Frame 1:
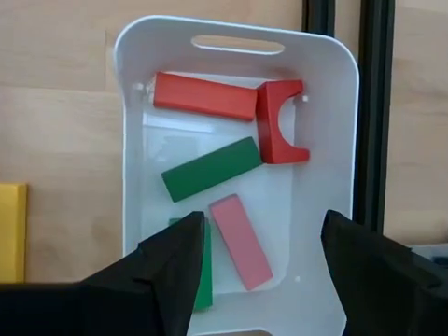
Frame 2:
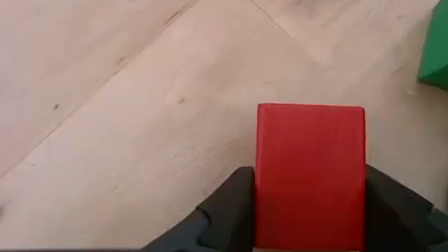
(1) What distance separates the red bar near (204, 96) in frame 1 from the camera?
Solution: 22.7 centimetres
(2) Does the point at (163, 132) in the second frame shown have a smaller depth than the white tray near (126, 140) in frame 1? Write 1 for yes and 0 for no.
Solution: 1
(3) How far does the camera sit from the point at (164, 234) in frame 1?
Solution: 8.3 centimetres
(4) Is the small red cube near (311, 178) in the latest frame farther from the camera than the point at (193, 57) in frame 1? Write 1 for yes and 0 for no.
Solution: 0
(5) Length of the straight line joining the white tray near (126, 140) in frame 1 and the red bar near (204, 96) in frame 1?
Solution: 7.2 centimetres
